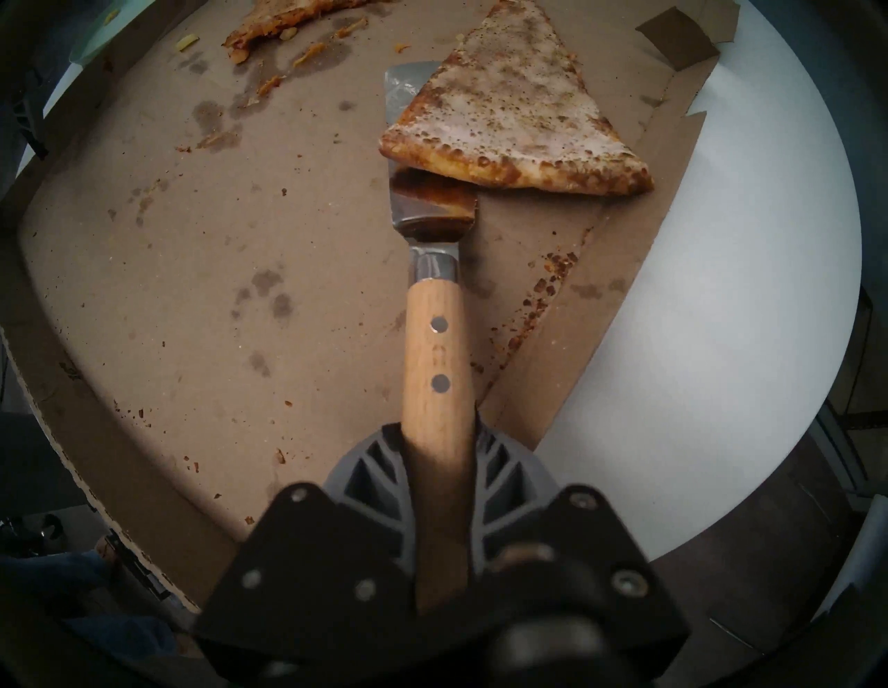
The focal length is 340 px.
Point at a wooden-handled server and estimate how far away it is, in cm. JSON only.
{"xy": [433, 208], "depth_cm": 14.9}
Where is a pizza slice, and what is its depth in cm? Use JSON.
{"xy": [507, 115], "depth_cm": 17.0}
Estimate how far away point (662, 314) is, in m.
0.17
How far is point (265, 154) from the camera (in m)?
0.19
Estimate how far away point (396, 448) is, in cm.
9.4
